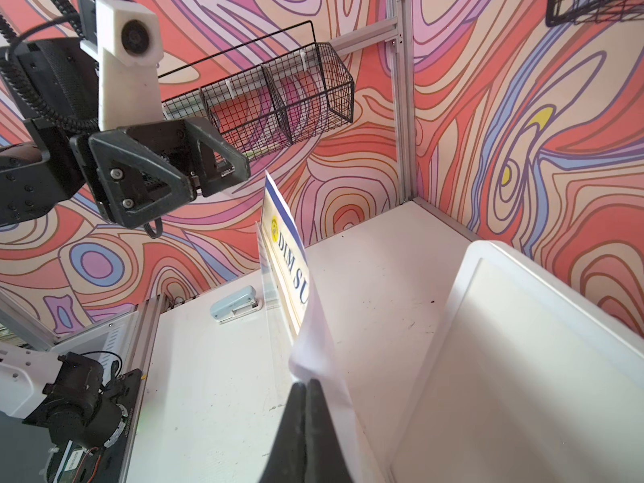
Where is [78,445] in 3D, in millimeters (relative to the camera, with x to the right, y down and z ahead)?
(-411, 322, 435)

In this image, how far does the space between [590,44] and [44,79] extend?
0.572 meters

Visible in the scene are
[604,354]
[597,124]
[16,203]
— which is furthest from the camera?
[597,124]

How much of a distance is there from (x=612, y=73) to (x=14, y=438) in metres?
1.067

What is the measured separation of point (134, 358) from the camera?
557 mm

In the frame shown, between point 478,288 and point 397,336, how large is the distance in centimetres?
31.6

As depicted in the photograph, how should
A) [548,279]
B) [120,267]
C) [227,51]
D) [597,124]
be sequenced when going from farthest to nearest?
[120,267] > [227,51] > [597,124] > [548,279]

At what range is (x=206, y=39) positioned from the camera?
488 mm

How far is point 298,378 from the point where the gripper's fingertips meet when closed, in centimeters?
1.3

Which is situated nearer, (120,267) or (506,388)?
(506,388)

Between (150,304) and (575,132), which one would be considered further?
(150,304)

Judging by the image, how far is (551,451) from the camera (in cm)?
14.1

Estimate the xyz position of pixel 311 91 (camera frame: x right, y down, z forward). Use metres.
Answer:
(-0.024, -0.299, 0.576)

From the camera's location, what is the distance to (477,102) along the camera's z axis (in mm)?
511

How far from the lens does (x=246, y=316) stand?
57.2 cm

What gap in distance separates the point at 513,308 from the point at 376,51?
619 millimetres

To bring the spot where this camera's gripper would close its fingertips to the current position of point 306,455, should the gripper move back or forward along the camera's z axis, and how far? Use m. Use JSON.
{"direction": "back", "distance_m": 0.031}

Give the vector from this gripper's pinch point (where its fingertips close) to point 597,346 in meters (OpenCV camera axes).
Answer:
(0.117, -0.010, 0.022)

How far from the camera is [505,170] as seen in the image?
0.509 m

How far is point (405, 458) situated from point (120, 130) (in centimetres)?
39.2

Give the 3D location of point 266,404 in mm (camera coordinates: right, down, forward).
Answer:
(-90, 241, 424)

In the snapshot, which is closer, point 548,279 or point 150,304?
point 548,279

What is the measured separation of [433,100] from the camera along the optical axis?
60.3 cm

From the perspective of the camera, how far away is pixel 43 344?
0.635 meters

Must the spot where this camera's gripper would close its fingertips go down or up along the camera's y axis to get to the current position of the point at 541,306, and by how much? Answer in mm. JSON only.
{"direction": "up", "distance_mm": 21}

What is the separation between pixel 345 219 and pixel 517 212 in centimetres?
40.0

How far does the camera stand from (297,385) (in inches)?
3.49
